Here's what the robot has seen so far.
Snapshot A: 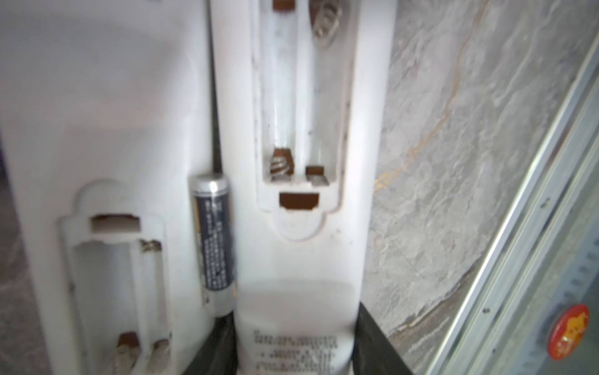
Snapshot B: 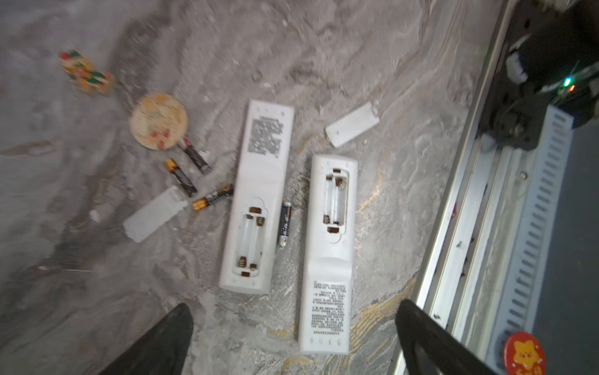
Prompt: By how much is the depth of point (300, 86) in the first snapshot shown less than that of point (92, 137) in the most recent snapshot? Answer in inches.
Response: 6.2 in

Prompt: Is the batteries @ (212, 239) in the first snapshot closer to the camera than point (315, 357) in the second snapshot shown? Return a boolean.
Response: true

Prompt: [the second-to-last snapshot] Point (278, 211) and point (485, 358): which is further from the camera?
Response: point (485, 358)

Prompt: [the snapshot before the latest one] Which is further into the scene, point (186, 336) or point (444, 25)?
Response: point (444, 25)

